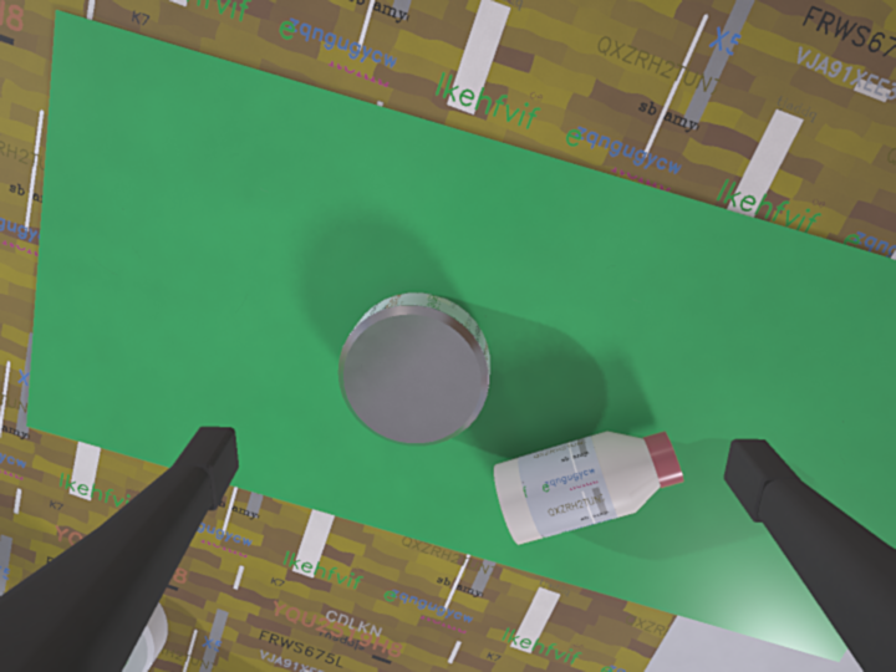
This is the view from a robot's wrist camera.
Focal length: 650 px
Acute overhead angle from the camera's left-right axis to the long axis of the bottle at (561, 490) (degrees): 21
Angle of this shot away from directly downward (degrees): 19
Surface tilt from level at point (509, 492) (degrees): 46
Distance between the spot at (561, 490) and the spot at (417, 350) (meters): 0.112
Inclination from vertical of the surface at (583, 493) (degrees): 73
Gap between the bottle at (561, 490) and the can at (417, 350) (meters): 0.033
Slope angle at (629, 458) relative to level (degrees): 53
